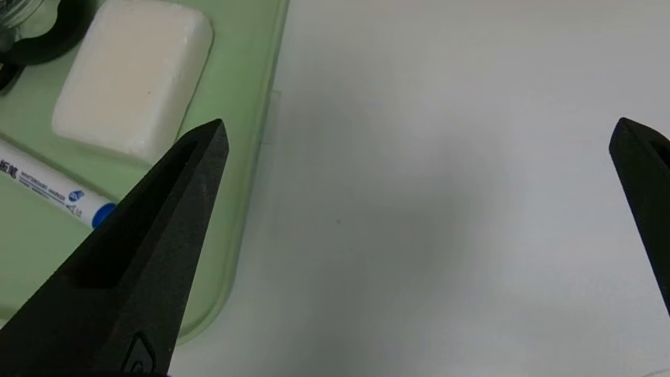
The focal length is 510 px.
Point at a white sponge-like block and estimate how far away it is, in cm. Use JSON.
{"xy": [130, 84], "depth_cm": 25.7}
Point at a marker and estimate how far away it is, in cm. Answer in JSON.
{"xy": [75, 198], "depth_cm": 25.4}
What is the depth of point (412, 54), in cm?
27.9
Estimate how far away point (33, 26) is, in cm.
27.0
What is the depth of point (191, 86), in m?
0.274
